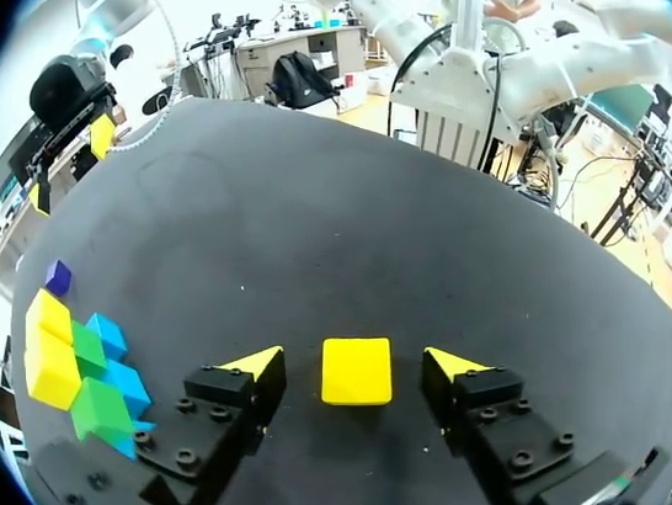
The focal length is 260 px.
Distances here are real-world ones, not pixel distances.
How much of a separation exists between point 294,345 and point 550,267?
0.200 meters

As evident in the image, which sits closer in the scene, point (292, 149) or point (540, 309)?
point (540, 309)

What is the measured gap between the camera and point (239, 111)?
377mm

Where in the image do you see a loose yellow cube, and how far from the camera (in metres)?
(356, 371), 0.107 metres

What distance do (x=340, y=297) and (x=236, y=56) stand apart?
7.455 feet

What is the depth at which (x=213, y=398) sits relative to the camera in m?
0.066

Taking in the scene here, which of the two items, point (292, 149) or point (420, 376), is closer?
point (420, 376)

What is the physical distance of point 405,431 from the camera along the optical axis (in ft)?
0.362

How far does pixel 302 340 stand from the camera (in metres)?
0.148

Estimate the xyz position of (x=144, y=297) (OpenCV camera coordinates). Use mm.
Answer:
(-165, 38, 176)

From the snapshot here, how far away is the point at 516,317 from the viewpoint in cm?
13.8

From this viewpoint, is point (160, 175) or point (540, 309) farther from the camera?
point (160, 175)

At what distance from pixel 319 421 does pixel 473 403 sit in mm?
90

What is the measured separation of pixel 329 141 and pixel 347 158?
4.5 cm

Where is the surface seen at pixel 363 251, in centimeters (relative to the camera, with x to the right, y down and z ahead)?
(1.9, 0.0, 18.2)

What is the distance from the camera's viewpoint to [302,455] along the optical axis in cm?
10.7

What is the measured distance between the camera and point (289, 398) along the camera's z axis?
0.128 meters

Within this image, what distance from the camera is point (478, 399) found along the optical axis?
0.197ft
